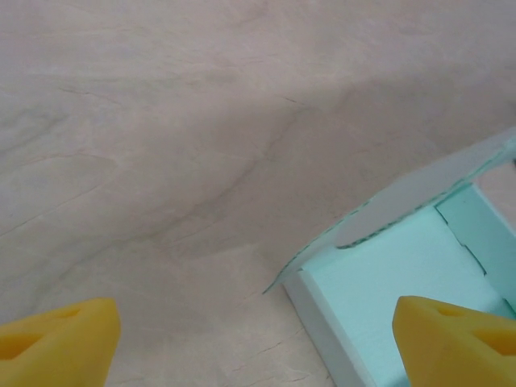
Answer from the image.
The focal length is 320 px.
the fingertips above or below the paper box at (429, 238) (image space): below
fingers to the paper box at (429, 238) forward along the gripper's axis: 0.14m
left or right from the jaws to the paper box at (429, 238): right
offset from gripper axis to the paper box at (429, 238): right: 0.14m; down: 0.07m
